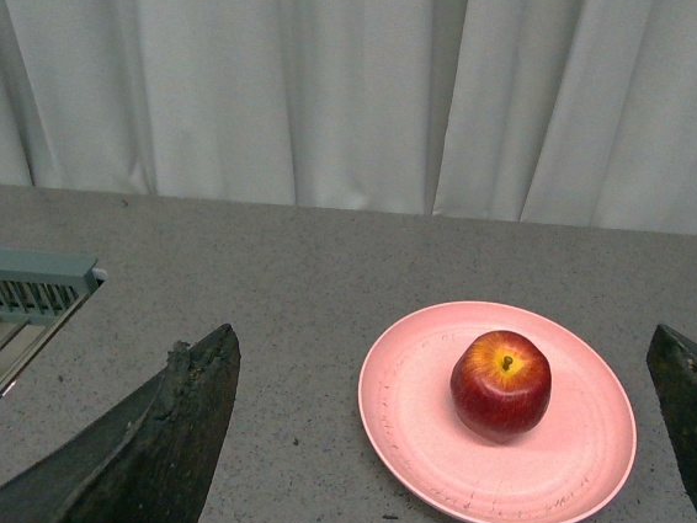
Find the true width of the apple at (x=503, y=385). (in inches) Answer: 2.9 in
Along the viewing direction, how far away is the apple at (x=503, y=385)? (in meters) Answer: 0.367 m
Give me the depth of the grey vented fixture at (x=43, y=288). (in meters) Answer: 0.584 m
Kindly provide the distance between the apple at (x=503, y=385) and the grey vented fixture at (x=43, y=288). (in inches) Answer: 21.6 in
